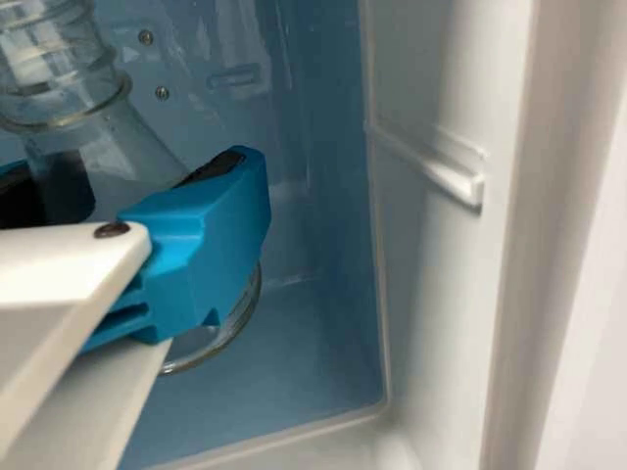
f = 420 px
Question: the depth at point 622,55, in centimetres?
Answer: About 7.5cm.

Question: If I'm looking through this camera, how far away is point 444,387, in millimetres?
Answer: About 146mm.

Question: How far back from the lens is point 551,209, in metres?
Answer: Depth: 0.092m.

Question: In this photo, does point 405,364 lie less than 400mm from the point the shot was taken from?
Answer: yes

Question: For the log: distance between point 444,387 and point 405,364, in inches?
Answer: Best guess: 1.4in.

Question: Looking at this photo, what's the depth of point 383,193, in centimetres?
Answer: Its depth is about 16.5cm.

